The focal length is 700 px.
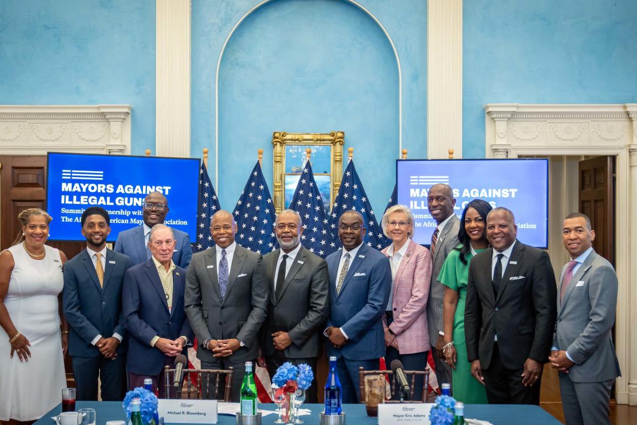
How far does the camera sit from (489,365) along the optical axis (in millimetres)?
4135

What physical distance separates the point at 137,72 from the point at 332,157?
216 centimetres

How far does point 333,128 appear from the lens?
7287 mm

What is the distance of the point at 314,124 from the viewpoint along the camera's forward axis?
7.28 metres

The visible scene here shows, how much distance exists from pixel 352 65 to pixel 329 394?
4.86 m

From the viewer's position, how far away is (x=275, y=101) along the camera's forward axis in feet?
23.9

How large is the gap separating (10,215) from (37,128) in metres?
0.92

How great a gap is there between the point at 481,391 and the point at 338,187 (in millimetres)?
3243

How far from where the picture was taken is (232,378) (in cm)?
441

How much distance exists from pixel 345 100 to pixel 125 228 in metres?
2.59

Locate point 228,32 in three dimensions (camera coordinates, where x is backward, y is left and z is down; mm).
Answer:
(-7178, 919, -1840)

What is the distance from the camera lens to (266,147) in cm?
726

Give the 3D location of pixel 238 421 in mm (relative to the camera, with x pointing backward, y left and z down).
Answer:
(-3030, 347, 904)

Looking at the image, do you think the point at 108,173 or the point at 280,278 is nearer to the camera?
the point at 280,278

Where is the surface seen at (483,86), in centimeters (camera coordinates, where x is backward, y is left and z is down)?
(-717, -168, -128)

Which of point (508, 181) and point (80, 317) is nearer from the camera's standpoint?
point (80, 317)

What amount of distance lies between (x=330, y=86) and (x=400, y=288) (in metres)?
3.22

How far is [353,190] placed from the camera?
6.84m

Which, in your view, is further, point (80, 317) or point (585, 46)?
point (585, 46)

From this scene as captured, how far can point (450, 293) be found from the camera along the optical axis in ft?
14.6

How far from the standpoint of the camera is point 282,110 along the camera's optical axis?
7272mm
